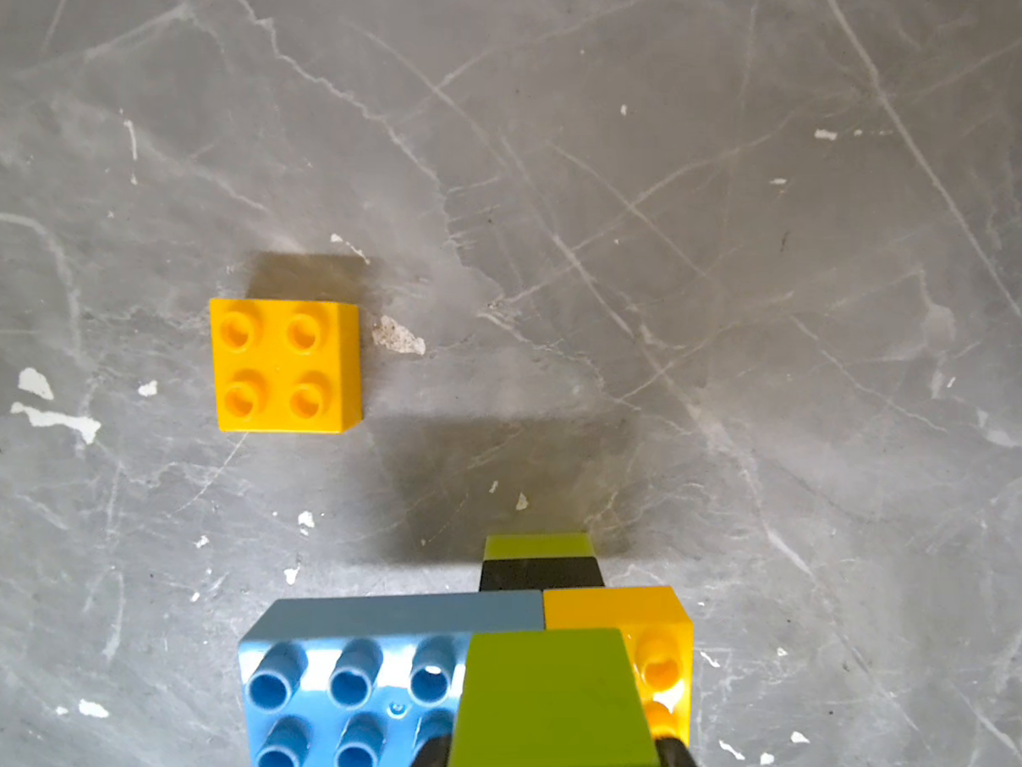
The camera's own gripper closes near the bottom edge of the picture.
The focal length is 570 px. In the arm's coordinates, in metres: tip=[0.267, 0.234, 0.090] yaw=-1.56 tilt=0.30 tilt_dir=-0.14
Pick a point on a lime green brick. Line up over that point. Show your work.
Lime green brick: pixel (551, 766)
Going straight down, the gripper lands at: (550, 765)
Error right in the picture ≈ -0.001 m
Error up in the picture ≈ 0.012 m
Picture right, in the arm's axes = (cos(yaw), sin(yaw)) = (cos(-1.56), sin(-1.56)) = (0.011, -1.000)
Picture up, in the arm's axes = (-sin(yaw), cos(yaw)) = (1.000, 0.011)
Move = error right × picture right + error up × picture up = -0.001 × (0.011, -1.000) + 0.012 × (1.000, 0.011) = (0.012, 0.001) m
New position = tip + move = (0.267, 0.234) + (0.012, 0.001) = (0.279, 0.235) m
Distance to move = √(0.012² + 0.001²) = 0.012 m
Lined up to begin with (within 0.02 m)? 0.012 < 0.02, so yes
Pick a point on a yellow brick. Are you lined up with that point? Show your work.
Yellow brick: pixel (285, 346)
Going straight down, the gripper lands at: (550, 765)
Error right in the picture ≈ -0.065 m
Error up in the picture ≈ 0.064 m
Picture right, in the arm's axes = (cos(yaw), sin(yaw)) = (cos(-1.56), sin(-1.56)) = (0.011, -1.000)
Picture up, in the arm's axes = (-sin(yaw), cos(yaw)) = (1.000, 0.011)
Move = error right × picture right + error up × picture up = -0.065 × (0.011, -1.000) + 0.064 × (1.000, 0.011) = (0.063, 0.066) m
New position = tip + move = (0.267, 0.234) + (0.063, 0.066) = (0.330, 0.300) m
Distance to move = √(0.063² + 0.066²) = 0.091 m
Lined up (within 0.02 m)? 0.091 ≥ 0.02, so no
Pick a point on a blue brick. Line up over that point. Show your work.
Blue brick: pixel (348, 667)
Going straight down, the gripper lands at: (550, 765)
Error right in the picture ≈ -0.041 m
Error up in the picture ≈ 0.002 m
Picture right, in the arm's axes = (cos(yaw), sin(yaw)) = (cos(-1.56), sin(-1.56)) = (0.011, -1.000)
Picture up, in the arm's axes = (-sin(yaw), cos(yaw)) = (1.000, 0.011)
Move = error right × picture right + error up × picture up = -0.041 × (0.011, -1.000) + 0.002 × (1.000, 0.011) = (0.002, 0.041) m
New position = tip + move = (0.267, 0.234) + (0.002, 0.041) = (0.269, 0.275) m
Distance to move = √(0.002² + 0.041²) = 0.041 m
Lined up to begin with (within 0.02 m)? 0.041 ≥ 0.02, so no
